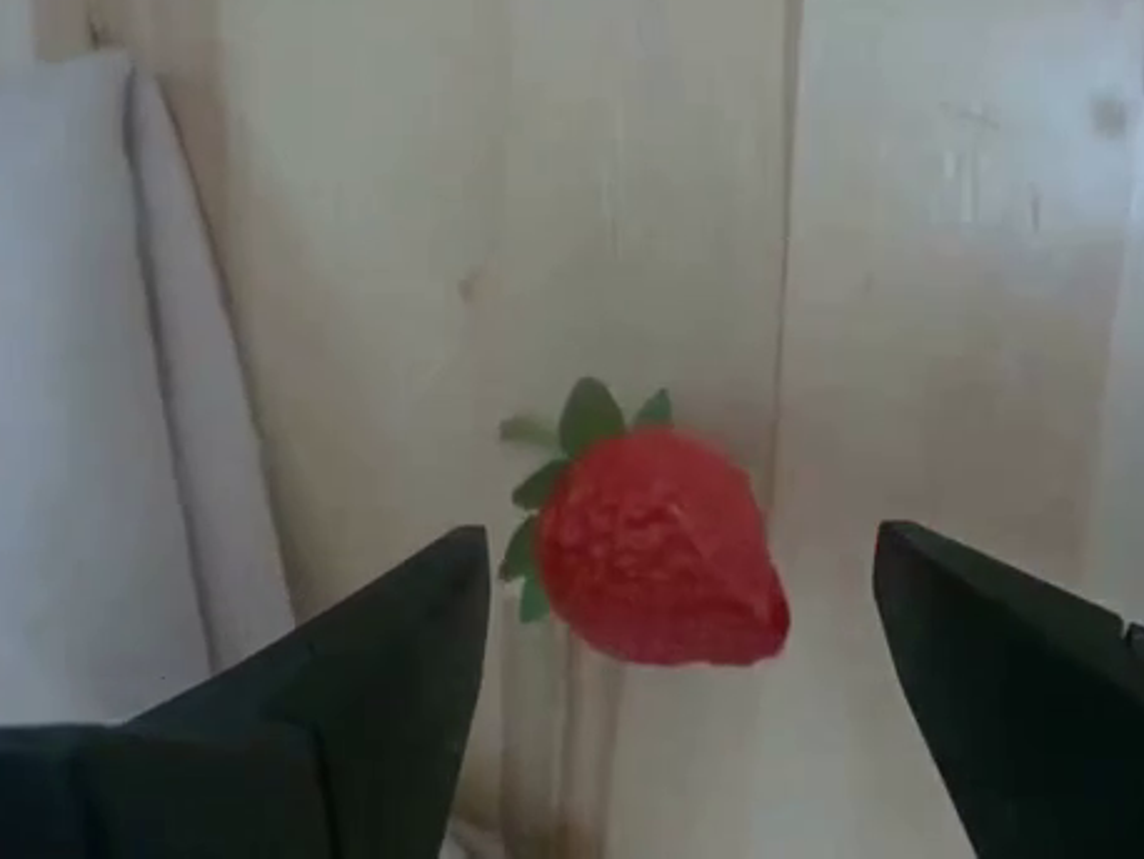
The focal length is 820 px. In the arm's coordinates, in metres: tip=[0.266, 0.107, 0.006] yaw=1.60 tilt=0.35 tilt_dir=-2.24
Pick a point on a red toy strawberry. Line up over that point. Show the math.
Red toy strawberry: pixel (650, 543)
Where the gripper would land: (686, 553)
Offset right in the image ≈ -0.003 m
Offset up in the image ≈ 0.005 m
Image right, in the arm's axes = (cos(yaw), sin(yaw)) = (cos(1.60), sin(1.60)) = (-0.029, 1.000)
Image up, in the arm's axes = (-sin(yaw), cos(yaw)) = (-1.000, -0.029)
Move = offset right × image right + offset up × image up = -0.003 × (-0.029, 1.000) + 0.005 × (-1.000, -0.029) = (-0.005, -0.003) m
Goal = tip + move = (0.266, 0.107) + (-0.005, -0.003) = (0.261, 0.104) m
Distance to move = √((-0.005)² + (-0.003)²) = 0.006 m
Lined up to begin with (within 0.02 m)? 0.006 < 0.02, so yes
